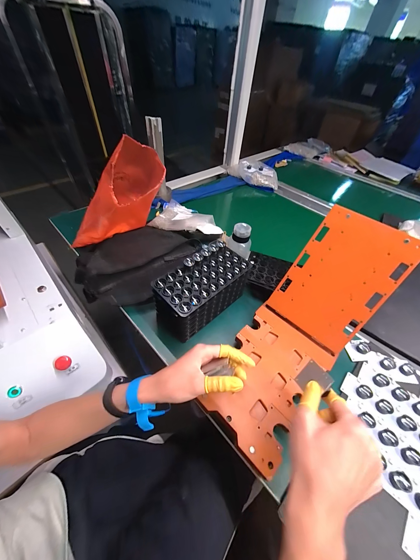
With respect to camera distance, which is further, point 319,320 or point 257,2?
point 257,2

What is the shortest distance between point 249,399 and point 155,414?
0.490 ft

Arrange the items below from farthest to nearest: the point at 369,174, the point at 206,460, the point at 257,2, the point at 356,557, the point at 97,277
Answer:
the point at 369,174 → the point at 257,2 → the point at 97,277 → the point at 206,460 → the point at 356,557

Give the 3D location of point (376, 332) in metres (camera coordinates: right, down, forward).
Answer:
(0.376, 0.118, 0.460)

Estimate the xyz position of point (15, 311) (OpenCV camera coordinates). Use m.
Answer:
(-0.436, 0.070, 0.459)

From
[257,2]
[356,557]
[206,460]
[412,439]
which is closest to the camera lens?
[356,557]

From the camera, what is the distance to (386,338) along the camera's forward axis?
452 mm

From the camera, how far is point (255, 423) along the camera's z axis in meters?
0.313

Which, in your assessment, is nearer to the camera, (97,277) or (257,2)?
(97,277)

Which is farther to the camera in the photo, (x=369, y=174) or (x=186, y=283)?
(x=369, y=174)

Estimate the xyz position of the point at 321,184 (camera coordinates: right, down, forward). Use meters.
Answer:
(0.680, -0.584, 1.237)

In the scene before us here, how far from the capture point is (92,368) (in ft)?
1.552

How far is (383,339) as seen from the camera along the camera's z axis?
1.475 ft

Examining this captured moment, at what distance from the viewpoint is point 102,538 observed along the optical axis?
340 millimetres

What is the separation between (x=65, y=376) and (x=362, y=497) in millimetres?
530

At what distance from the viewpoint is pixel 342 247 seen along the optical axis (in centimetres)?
37.7

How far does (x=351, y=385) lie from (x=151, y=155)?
25.68 inches

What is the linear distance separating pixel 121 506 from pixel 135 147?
0.729m

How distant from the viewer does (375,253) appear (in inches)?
13.91

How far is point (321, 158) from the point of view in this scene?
1208mm

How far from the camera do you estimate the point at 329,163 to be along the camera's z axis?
1.178m

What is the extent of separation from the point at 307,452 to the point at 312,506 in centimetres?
3.9

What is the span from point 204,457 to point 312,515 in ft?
0.935
